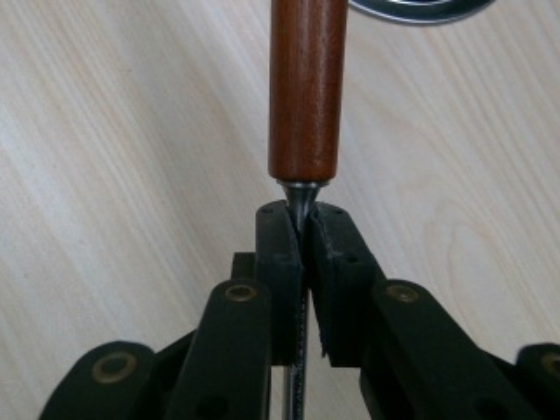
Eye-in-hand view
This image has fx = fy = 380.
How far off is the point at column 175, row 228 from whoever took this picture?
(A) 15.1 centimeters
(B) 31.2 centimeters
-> A
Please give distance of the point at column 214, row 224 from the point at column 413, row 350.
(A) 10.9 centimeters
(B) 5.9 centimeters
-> A
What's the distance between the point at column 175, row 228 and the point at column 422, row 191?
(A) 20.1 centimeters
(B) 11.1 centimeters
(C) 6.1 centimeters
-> B
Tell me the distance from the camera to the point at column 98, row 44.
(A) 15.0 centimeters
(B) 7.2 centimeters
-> A
